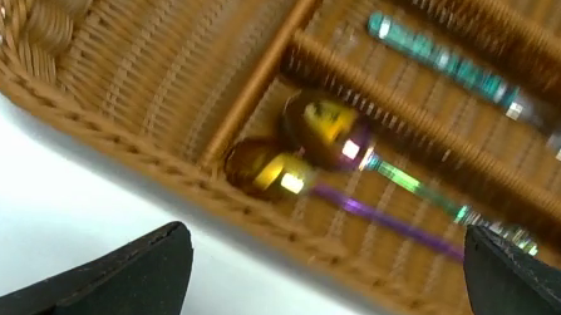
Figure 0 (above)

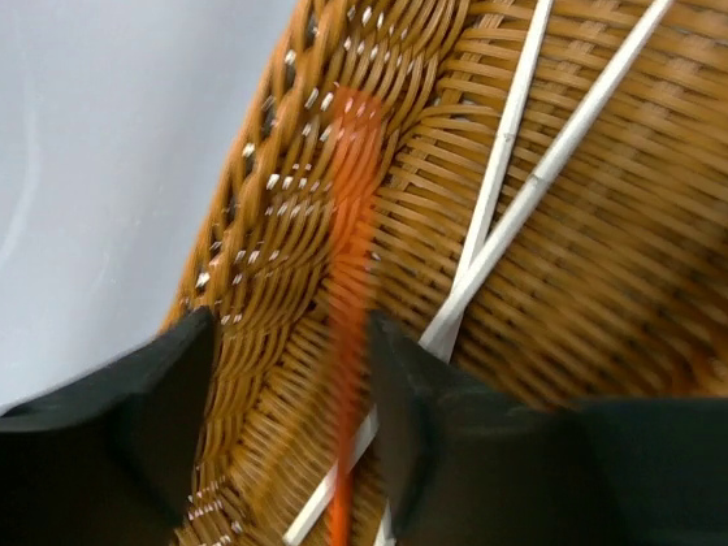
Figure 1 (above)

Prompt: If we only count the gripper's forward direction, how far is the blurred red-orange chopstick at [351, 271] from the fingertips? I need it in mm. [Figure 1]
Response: 39 millimeters.

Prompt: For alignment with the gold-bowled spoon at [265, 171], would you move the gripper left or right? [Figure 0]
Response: Left.

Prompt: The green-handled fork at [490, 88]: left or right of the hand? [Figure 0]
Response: Right.

